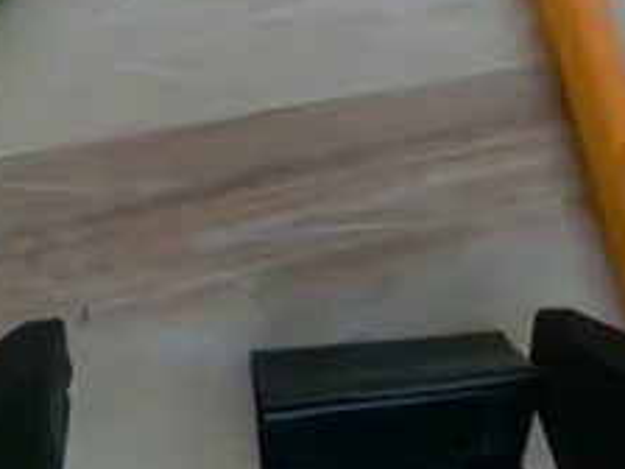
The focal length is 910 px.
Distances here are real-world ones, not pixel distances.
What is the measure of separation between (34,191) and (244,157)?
0.03 m

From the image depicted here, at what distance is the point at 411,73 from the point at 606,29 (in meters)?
0.02

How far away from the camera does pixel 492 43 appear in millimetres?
109

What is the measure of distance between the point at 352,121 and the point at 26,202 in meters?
0.04

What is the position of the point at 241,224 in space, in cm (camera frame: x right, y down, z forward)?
(-0.9, -0.1, 10.8)

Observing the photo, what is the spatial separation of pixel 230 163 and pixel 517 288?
0.04 meters

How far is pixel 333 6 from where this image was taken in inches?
4.13

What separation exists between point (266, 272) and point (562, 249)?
0.04 m

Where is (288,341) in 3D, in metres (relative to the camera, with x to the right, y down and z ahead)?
(-0.003, 0.013, 0.112)

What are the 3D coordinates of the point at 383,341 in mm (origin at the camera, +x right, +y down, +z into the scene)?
(8, 13, 113)

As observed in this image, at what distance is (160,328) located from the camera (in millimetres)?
109

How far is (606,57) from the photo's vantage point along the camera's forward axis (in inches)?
4.24

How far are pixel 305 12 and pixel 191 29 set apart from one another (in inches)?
0.53

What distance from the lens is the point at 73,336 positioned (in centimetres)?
10.7

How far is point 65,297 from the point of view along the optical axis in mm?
106

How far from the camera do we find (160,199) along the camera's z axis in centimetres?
10.6

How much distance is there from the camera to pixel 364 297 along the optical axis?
11.2cm

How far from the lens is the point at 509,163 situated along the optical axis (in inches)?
4.40
